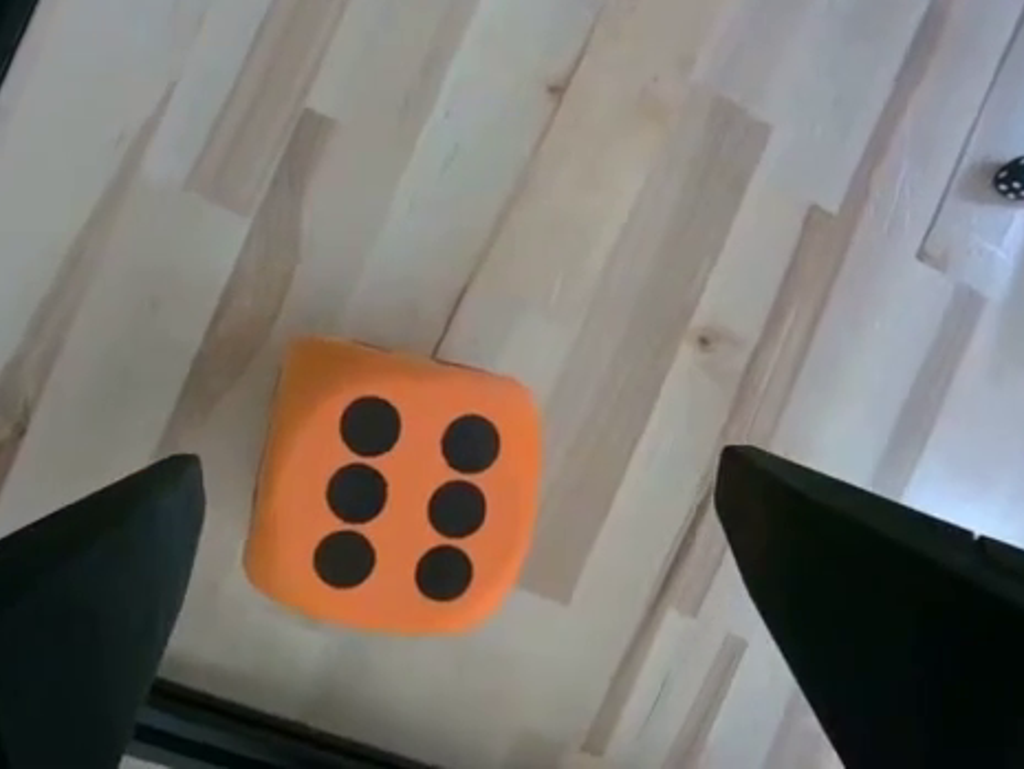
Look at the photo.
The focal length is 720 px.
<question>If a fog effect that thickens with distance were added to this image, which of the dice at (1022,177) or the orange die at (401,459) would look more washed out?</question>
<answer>the dice</answer>
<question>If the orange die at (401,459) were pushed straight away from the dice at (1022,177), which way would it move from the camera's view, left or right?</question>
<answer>left</answer>
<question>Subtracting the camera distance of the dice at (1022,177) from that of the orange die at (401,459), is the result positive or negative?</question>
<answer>negative</answer>
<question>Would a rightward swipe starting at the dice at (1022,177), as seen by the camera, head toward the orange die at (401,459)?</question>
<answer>no</answer>
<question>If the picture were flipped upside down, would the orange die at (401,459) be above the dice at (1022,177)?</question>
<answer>yes</answer>
